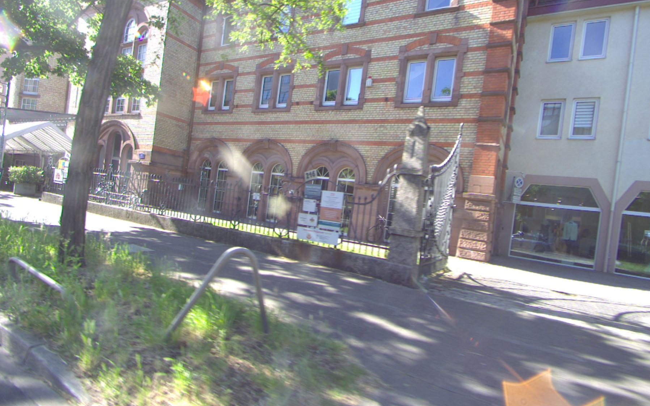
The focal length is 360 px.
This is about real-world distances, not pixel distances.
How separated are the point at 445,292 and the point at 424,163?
7.24 ft

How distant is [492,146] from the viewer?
441 inches

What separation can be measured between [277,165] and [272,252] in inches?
341

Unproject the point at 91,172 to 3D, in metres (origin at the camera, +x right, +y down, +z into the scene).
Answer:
(-3.15, -0.40, 4.78)

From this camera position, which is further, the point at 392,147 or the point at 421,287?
the point at 392,147

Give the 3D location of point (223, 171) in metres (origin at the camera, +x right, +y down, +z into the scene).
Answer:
(-5.07, -1.49, 17.83)

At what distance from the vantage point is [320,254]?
23.9 feet

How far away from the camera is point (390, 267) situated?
638 centimetres

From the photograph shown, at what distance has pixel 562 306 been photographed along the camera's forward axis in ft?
20.3

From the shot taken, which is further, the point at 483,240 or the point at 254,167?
the point at 254,167

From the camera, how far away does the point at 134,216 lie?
10.6 meters

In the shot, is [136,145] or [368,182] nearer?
[368,182]

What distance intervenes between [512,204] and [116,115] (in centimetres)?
2010

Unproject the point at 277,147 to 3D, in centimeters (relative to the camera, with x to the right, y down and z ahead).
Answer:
(-210, -233, 1573)

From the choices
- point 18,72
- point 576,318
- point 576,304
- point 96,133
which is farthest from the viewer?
point 18,72

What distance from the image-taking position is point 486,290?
22.5 feet

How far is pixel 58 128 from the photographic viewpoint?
22.0 meters

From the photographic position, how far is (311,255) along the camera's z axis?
7.38 m

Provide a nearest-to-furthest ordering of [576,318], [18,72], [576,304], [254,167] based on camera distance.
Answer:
[576,318] → [576,304] → [18,72] → [254,167]

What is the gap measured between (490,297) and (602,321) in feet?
5.15

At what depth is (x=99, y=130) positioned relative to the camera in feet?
15.8

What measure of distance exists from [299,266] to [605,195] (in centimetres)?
1303

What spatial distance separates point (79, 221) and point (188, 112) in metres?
15.2
